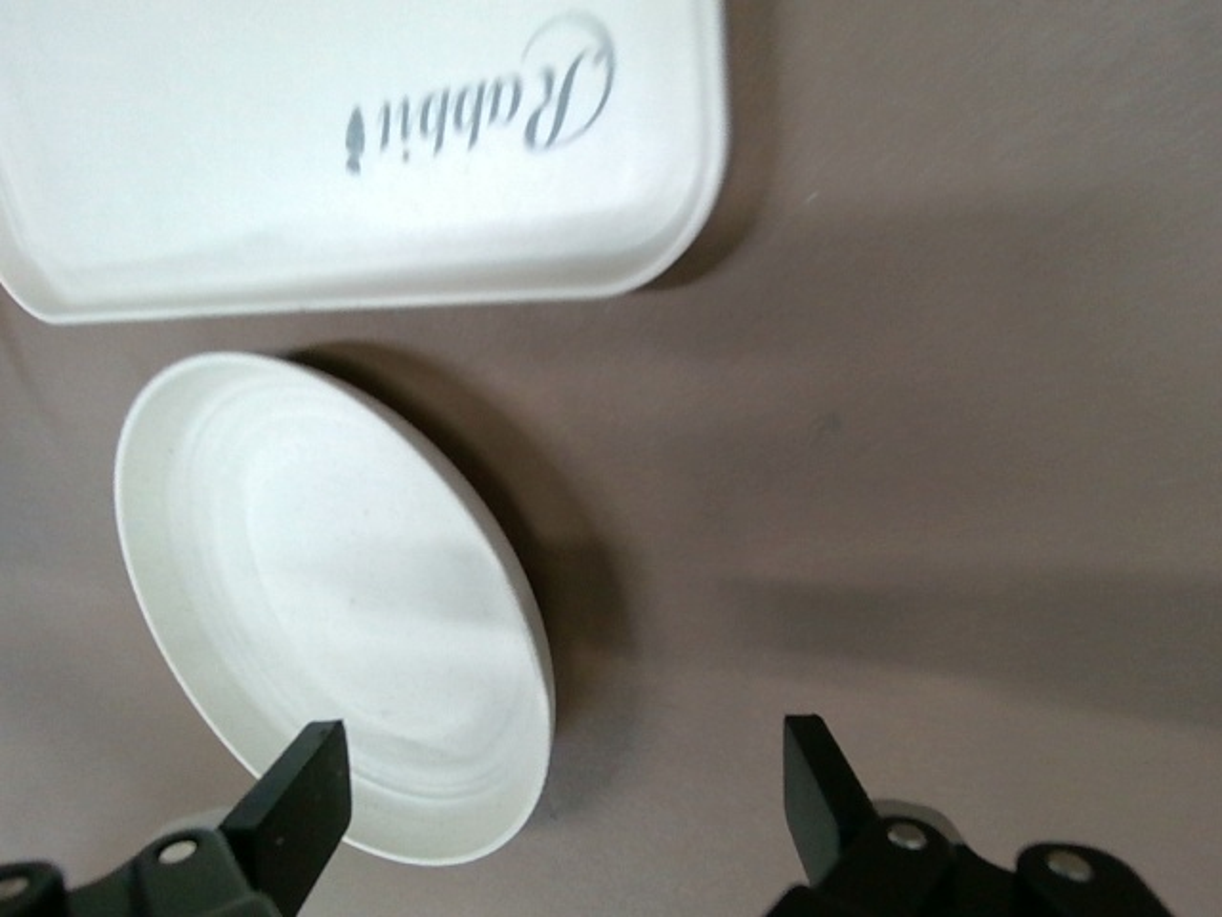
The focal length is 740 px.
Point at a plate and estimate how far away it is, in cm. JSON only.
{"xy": [319, 568], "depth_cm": 28.0}
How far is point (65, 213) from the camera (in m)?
0.271
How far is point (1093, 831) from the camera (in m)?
0.179
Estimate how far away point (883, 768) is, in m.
0.200
